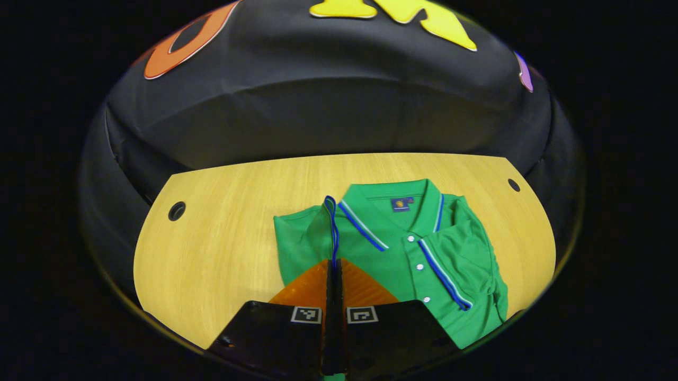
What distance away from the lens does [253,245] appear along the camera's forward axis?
0.205 meters

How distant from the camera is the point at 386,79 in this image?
0.212 metres

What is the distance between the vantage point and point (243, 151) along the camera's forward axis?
0.307 metres

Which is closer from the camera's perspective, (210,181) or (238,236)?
(238,236)

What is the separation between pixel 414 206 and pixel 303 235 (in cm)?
17.3

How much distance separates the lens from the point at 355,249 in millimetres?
204

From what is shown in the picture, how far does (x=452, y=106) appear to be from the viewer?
24.3 cm

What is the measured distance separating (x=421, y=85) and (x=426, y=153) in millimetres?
177

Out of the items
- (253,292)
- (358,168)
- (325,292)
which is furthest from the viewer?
(358,168)

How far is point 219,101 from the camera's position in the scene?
8.03 inches

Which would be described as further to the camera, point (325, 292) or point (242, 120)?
point (242, 120)

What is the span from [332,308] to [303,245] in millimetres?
137

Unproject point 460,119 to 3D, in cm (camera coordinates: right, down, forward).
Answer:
(27.3, -18.8, 26.7)

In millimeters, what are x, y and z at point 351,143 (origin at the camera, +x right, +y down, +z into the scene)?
(27, -112, 320)

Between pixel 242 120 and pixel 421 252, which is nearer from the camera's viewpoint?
pixel 421 252

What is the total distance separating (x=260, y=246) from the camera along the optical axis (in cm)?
20.5

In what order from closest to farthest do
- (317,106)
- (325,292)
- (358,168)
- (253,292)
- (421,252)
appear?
(325,292) → (253,292) → (421,252) → (317,106) → (358,168)

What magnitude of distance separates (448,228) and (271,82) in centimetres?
37.8

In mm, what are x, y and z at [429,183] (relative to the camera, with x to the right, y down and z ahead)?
(159, -19, 263)

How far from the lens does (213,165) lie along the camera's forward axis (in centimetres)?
32.2

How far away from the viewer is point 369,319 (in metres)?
0.054

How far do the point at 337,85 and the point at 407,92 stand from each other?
12.3 centimetres

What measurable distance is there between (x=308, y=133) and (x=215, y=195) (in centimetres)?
22.8
